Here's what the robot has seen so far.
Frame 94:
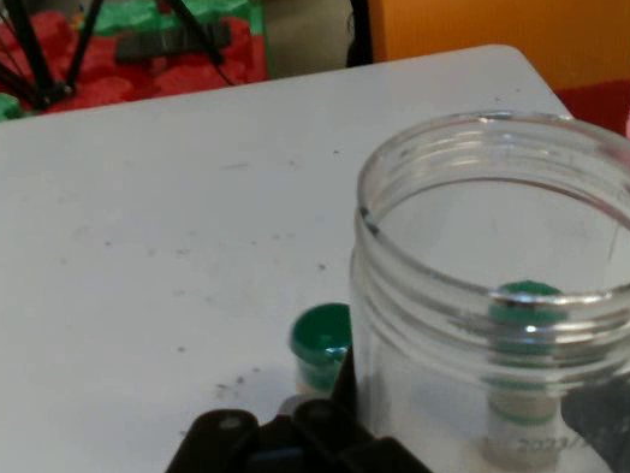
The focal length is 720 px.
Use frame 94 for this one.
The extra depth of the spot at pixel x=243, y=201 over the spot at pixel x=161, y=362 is 13.5 centimetres.
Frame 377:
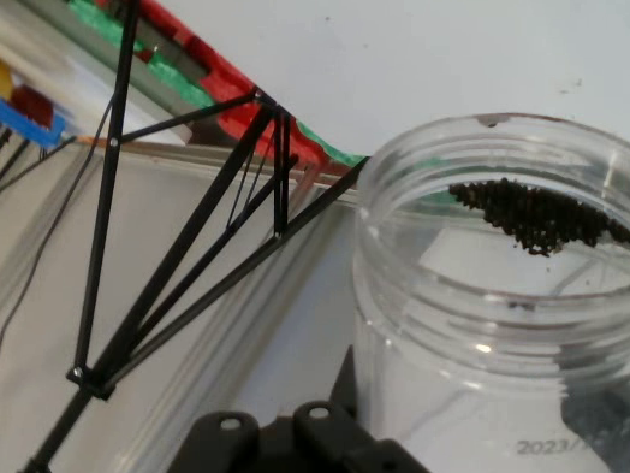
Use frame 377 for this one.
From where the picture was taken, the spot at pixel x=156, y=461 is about 110.6 centimetres away.
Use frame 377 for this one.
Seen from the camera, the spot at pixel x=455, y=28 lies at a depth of 46.6 centimetres.
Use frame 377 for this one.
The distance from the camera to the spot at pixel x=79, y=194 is 262.6 centimetres.
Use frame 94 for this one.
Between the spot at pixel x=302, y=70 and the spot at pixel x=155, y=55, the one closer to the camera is the spot at pixel x=155, y=55.
